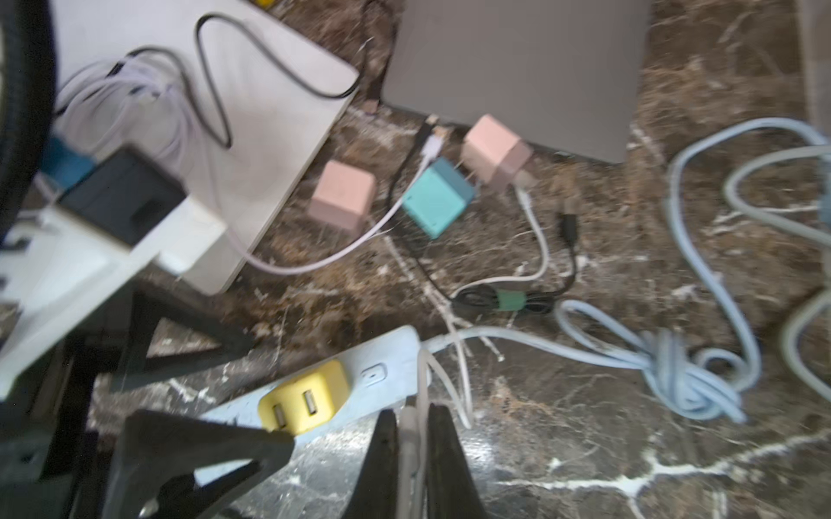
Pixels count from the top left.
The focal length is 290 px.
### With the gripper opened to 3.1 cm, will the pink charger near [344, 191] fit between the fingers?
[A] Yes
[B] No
B

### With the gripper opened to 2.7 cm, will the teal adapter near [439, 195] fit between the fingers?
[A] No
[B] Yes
A

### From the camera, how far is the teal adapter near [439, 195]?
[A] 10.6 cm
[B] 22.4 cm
B

